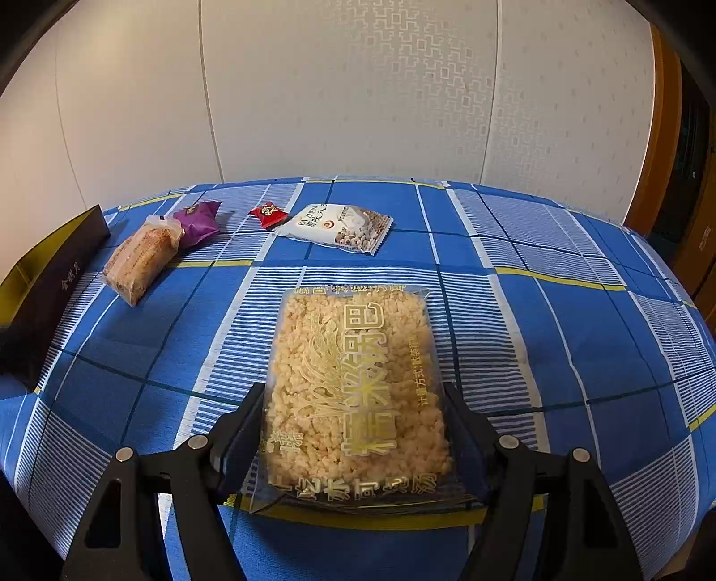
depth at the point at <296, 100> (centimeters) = 27.9
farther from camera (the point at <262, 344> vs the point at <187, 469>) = point at <262, 344>
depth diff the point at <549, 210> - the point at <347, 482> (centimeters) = 19.1
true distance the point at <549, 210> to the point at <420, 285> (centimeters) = 25.7
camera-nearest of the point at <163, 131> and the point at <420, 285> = point at <420, 285>
